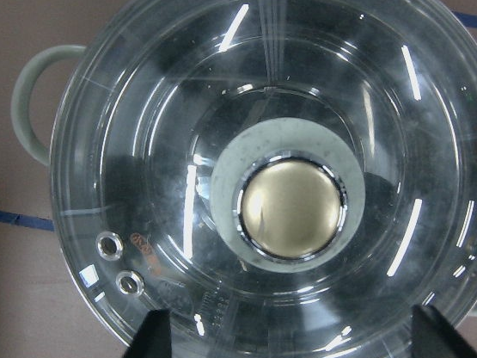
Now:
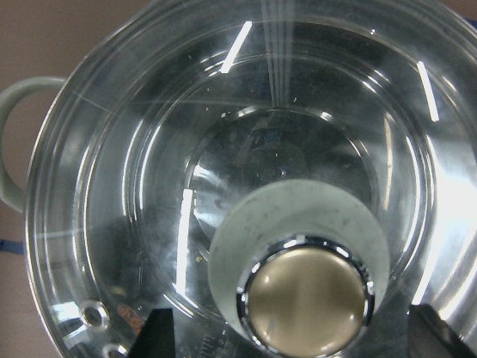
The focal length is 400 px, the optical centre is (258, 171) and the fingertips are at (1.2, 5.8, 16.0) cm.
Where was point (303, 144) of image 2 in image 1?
[296, 115]
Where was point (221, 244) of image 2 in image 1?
[220, 174]
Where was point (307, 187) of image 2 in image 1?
[293, 123]
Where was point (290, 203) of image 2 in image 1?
[278, 137]
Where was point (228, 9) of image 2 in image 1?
out of view
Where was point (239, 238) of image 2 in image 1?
[236, 169]
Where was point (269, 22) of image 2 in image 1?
out of view
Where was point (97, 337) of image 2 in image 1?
[111, 268]
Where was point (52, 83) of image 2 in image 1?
[75, 51]
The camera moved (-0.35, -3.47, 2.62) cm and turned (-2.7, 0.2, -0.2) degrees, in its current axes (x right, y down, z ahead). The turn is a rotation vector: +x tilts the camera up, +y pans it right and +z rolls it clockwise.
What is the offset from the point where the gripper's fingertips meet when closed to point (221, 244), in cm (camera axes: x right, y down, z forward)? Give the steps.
Same point in image 1: (220, 174)
Lens distortion: small
With the camera's turn undone = (220, 174) rotated by (2.7, -0.2, 0.2) degrees = (219, 155)
Parallax in y = 155 - 244 = -89 px
Pixels from centre = 155 - 171 = -16 px
Depth = (focal length * move down - pixels from centre * move ahead) / parallax = (400 * (-3.47) - (-16) * 2.62) / (-89) = (-1388 - (-41.92)) / (-89) = -1346.08 / (-89) = 15.1 cm
Right of the camera = (x - centre x) * depth / focal length = (221 - 258) * 15.1 / 400 = -1.4 cm
Down from the camera = (y - centre y) * depth / focal length = (244 - 171) * 15.1 / 400 = 2.8 cm
Offset = (right, down, depth) - fingertips = (-1.4, 2.8, 15.1) - (1.2, 5.8, 16.0) = (-2.6, -3.0, -0.9) cm
Would the fingertips close on that exact spot? no
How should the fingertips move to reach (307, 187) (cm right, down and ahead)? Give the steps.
Same point in image 1: (293, 123)
Lens distortion: small
With the camera's turn undone = (293, 123) rotated by (2.7, -0.2, 0.2) degrees = (292, 104)
Parallax in y = 104 - 187 = -83 px
Pixels from centre = 104 - 171 = -67 px
Depth = (focal length * move down - pixels from centre * move ahead) / parallax = (400 * (-3.47) - (-67) * 2.62) / (-83) = (-1388 - (-175.54)) / (-83) = -1212.46 / (-83) = 14.6 cm
Right of the camera = (x - centre x) * depth / focal length = (307 - 258) * 14.6 / 400 = 1.8 cm
Down from the camera = (y - centre y) * depth / focal length = (187 - 171) * 14.6 / 400 = 0.6 cm
Offset = (right, down, depth) - fingertips = (1.8, 0.6, 14.6) - (1.2, 5.8, 16.0) = (0.6, -5.2, -1.4) cm
Would the fingertips close on that exact spot? no
